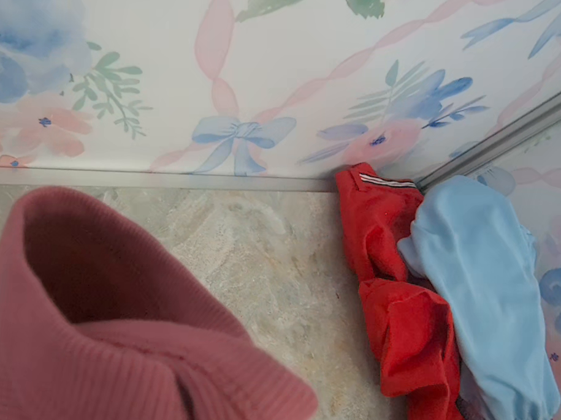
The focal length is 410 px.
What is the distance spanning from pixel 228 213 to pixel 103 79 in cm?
23.9

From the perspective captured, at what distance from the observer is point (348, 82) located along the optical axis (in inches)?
20.56

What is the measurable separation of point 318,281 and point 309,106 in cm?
22.4

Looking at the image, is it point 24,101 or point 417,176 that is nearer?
point 24,101

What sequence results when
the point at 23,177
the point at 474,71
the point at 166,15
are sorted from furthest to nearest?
the point at 474,71
the point at 23,177
the point at 166,15

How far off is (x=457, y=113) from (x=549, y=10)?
0.17 meters

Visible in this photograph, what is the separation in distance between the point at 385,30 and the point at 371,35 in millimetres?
15

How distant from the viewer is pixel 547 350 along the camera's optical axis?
782 mm

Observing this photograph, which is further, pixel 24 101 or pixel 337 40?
pixel 337 40

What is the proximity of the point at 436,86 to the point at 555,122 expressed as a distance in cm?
28.1

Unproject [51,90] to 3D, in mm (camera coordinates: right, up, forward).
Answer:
(-211, 103, 349)

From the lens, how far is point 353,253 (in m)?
0.61

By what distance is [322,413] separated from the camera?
50.3 cm

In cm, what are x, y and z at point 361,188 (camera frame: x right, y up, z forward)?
(11.7, 2.9, 67.7)

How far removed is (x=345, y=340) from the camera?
1.894 feet

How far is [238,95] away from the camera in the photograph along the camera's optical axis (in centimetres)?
46.3

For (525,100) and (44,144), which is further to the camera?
(525,100)

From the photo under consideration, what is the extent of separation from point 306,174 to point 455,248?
0.774 feet

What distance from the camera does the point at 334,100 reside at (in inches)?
21.35

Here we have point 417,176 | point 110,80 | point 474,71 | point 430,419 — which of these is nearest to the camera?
point 110,80

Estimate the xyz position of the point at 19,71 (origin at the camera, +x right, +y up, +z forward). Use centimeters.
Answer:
(-22.2, 11.1, 31.9)

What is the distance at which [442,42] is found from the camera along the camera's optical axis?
52.1 centimetres

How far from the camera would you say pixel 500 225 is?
2.105 feet
